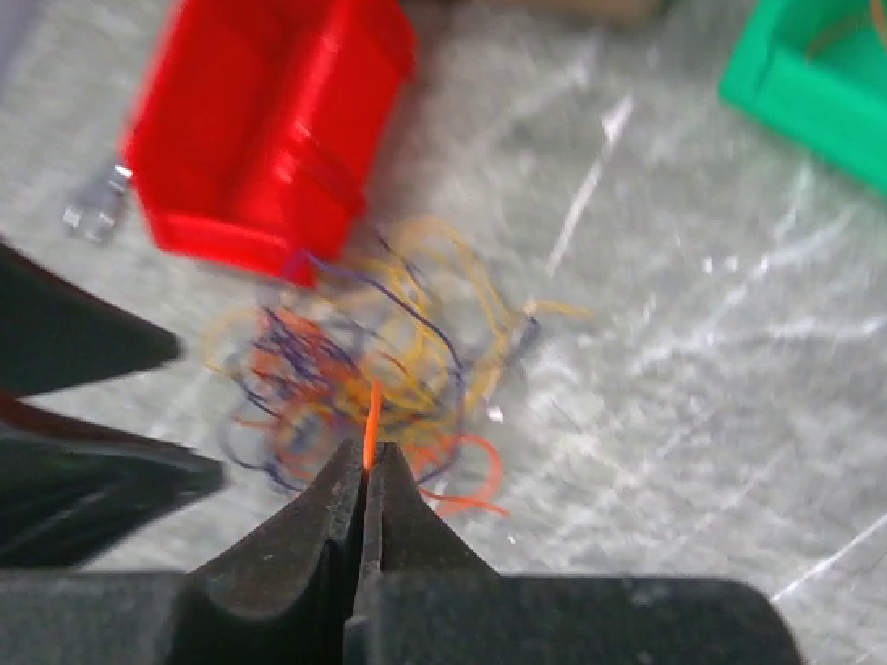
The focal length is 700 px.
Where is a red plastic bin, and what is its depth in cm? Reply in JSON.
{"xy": [285, 65], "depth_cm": 45.8}
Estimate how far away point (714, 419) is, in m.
0.31
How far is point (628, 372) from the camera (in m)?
0.33
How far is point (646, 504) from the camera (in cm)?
31.5
